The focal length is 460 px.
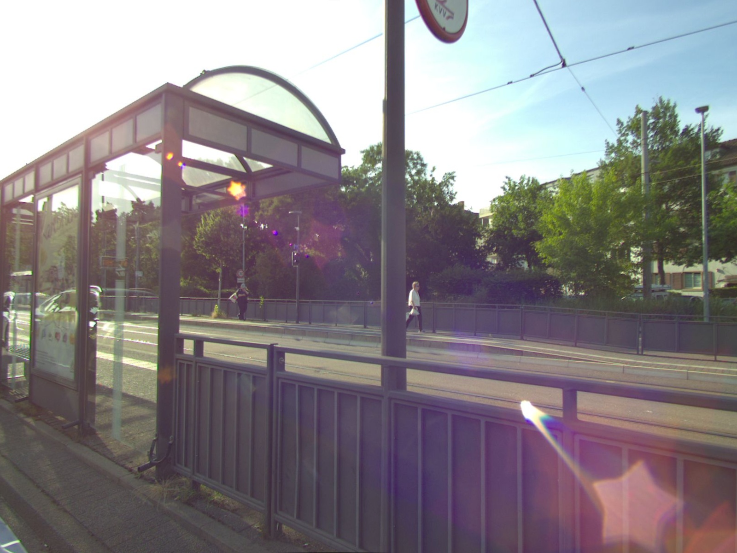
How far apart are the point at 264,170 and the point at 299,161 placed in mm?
1265

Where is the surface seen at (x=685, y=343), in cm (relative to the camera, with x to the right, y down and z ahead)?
(729, 149, 1117)

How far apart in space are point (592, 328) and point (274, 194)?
10280 mm

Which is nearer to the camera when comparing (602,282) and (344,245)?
(602,282)

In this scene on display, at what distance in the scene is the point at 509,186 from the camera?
33097mm

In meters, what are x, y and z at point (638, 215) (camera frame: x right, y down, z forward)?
(13.27, -2.92, 23.66)

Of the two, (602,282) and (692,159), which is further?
(692,159)

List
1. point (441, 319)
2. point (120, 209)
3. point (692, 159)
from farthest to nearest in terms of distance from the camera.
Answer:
point (692, 159)
point (441, 319)
point (120, 209)

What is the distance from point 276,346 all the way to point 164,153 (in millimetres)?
10890

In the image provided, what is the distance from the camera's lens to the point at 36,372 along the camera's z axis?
661 centimetres

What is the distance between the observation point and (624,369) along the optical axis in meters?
9.30

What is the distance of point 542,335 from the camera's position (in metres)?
13.1

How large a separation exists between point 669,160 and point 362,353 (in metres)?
34.7

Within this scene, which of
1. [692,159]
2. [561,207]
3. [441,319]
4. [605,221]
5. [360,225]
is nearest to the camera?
[441,319]

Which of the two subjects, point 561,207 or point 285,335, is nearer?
point 285,335

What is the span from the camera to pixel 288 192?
4904mm

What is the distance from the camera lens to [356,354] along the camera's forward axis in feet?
38.4

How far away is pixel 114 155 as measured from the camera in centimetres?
351

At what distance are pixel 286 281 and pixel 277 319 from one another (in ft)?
38.8

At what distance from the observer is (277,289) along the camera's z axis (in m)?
31.3

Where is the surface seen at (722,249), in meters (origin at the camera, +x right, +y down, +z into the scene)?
(15.37, -1.16, 21.16)

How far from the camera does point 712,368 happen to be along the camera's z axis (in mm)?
8900

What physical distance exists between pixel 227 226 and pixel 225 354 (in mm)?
11070
